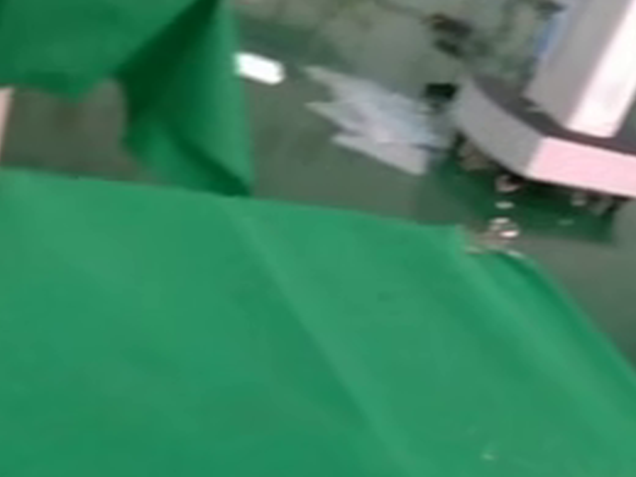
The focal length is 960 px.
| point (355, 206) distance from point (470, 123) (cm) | 67 |
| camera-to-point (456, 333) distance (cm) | 72 |
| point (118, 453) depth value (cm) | 49 |
